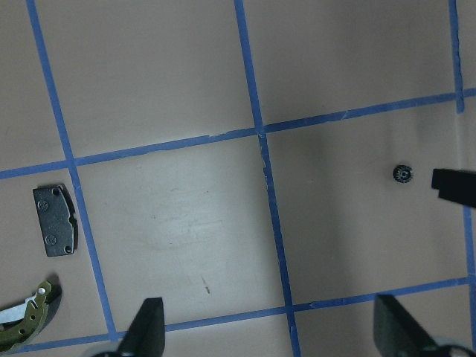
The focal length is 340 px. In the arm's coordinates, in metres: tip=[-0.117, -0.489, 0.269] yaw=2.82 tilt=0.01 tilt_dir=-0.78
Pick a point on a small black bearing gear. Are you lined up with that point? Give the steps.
Small black bearing gear: pixel (402, 172)
Where the gripper would land: (252, 201)
Gap right in the picture: about 0.185 m
Gap up in the picture: about 0.033 m
Picture right, in the arm's axes = (cos(yaw), sin(yaw)) = (cos(2.82), sin(2.82)) = (-0.949, 0.316)
Picture up, in the arm's axes = (-sin(yaw), cos(yaw)) = (-0.316, -0.949)
Move = gap right * picture right + gap up * picture up = 0.185 * (-0.949, 0.316) + 0.033 * (-0.316, -0.949) = (-0.186, 0.027) m
Goal = tip + move = (-0.117, -0.489) + (-0.186, 0.027) = (-0.303, -0.462) m
Distance to move = sqrt((-0.186)^2 + 0.027^2) = 0.188 m
Lined up (within 0.02 m)? 0.188 >= 0.02, so no
